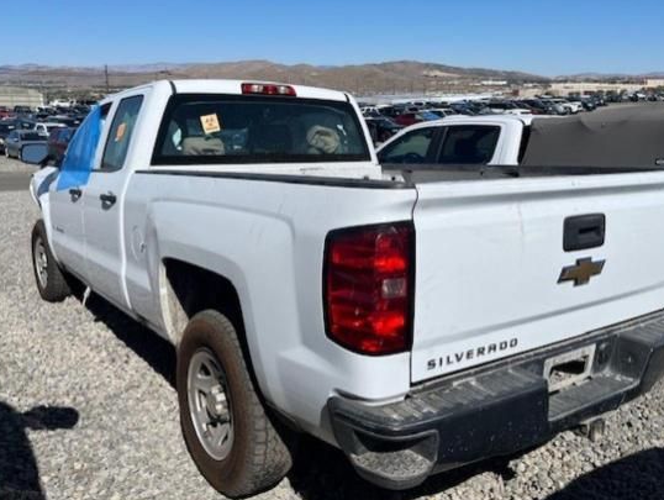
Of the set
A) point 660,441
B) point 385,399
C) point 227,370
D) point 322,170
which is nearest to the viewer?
point 385,399

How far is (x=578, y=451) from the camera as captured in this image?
3.79m

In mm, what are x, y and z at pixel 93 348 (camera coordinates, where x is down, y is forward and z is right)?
(763, 5294, -1849)

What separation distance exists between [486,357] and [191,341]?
144cm

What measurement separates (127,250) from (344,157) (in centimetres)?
168

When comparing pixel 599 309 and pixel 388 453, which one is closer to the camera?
pixel 388 453

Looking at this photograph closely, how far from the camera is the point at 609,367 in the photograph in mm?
3151

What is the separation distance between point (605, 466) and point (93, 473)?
8.72ft

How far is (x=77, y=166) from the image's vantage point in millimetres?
5153

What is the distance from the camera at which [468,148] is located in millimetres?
7908

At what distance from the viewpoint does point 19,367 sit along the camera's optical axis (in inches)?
193

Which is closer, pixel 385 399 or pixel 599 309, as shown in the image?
pixel 385 399

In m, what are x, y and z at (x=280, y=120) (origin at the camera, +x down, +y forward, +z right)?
(-0.88, 4.61, -0.35)

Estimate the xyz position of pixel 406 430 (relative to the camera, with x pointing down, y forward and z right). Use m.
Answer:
(0.60, 2.31, 0.25)

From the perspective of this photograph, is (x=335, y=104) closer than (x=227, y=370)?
No

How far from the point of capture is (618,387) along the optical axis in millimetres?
3040

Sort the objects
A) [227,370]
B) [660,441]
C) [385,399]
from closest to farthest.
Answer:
[385,399], [227,370], [660,441]

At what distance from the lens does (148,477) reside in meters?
3.47

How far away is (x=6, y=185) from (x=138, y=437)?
57.5 feet

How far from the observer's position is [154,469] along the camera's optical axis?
3541 mm

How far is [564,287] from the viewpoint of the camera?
282cm

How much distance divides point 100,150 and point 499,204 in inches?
124

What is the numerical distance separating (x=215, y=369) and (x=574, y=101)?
72533mm
